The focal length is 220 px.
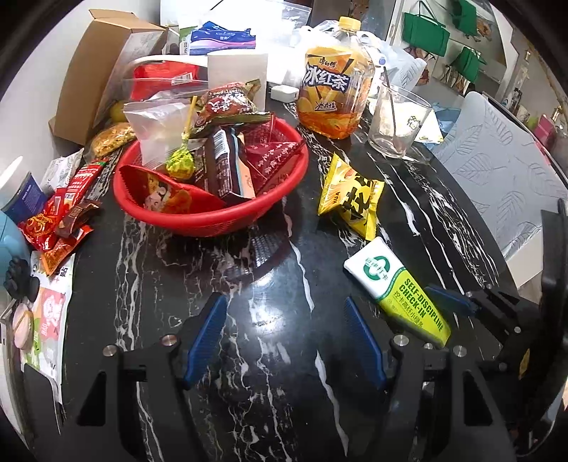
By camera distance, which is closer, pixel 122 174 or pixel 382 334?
pixel 382 334

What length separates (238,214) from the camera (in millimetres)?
132

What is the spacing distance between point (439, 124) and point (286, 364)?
5.774 feet

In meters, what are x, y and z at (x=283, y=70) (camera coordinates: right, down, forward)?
(0.001, -0.305, 0.306)

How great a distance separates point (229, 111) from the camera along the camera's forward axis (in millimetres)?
165

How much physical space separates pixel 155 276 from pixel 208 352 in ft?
0.356

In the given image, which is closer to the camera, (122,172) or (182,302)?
(122,172)

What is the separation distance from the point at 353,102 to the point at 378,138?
0.250ft

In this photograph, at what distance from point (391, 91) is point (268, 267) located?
0.934 feet

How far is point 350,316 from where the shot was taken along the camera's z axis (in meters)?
0.103

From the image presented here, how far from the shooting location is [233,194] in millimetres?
149

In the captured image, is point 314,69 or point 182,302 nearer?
point 182,302

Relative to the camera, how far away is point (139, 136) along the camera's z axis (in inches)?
5.79

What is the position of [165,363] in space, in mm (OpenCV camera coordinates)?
(-42, 44, 61)

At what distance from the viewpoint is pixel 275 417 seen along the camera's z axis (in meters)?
0.113

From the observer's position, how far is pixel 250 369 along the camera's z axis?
0.431ft

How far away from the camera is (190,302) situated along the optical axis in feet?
0.503

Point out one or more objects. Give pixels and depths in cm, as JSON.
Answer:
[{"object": "bare black marble tabletop", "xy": [277, 284], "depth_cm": 17.0}, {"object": "red basket", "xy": [213, 220], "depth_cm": 12.8}]
